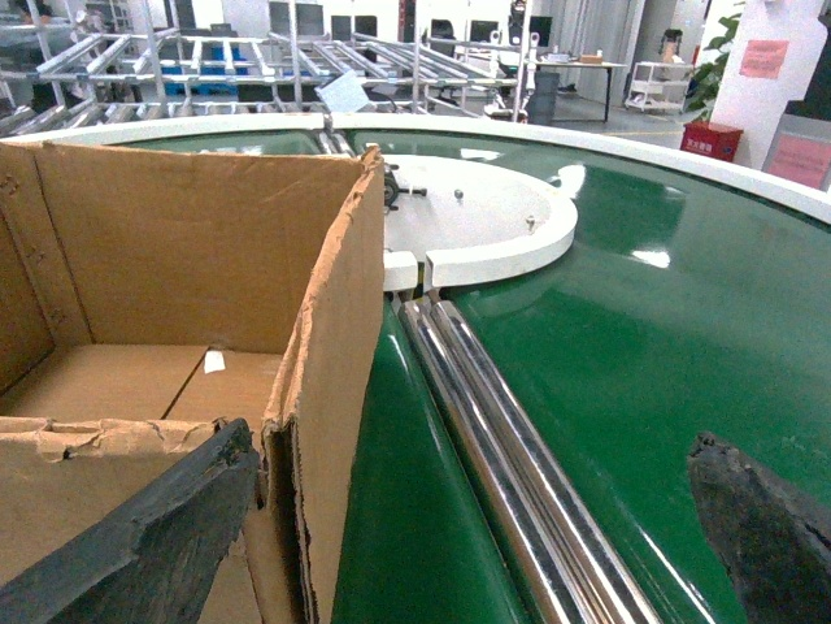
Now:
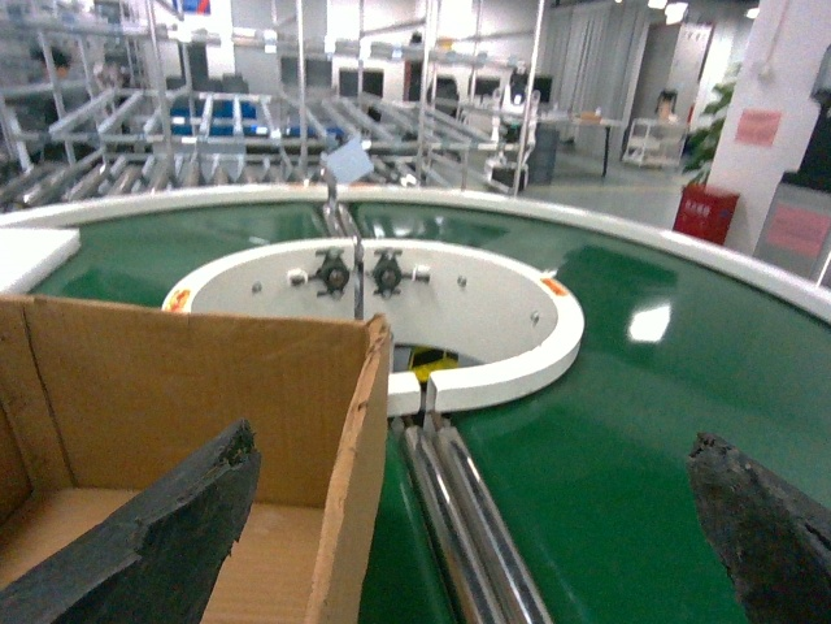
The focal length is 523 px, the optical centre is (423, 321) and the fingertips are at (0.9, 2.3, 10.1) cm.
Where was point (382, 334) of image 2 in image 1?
[375, 161]
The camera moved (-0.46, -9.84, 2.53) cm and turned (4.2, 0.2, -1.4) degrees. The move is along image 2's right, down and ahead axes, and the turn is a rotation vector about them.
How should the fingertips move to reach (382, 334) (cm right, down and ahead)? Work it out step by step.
Match in image 1: (375, 161)
Lens distortion: small
Without the rotation = (375, 161) rotated by (-4.2, -0.2, 1.4) degrees = (377, 201)
Disparity in y = 201 - 334 = -133 px
Pixels from centre = 201 - 321 = -120 px
Depth = (focal length × move down - pixels from centre × move ahead) / disparity = (523 × (-9.84) - (-120) × 2.53) / (-133) = (-5146.32 - (-303.6)) / (-133) = -4842.72 / (-133) = 36.4 cm
Right of the camera = (x - centre x) × depth / focal length = (382 - 423) × 36.4 / 523 = -2.9 cm
Down from the camera = (y - centre y) × depth / focal length = (334 - 321) × 36.4 / 523 = 0.9 cm
Offset = (right, down, depth) - fingertips = (-2.9, 0.9, 36.4) - (0.9, 2.3, 10.1) = (-3.8, -1.4, 26.3) cm
If I closed now, would that point be between the fingertips? no
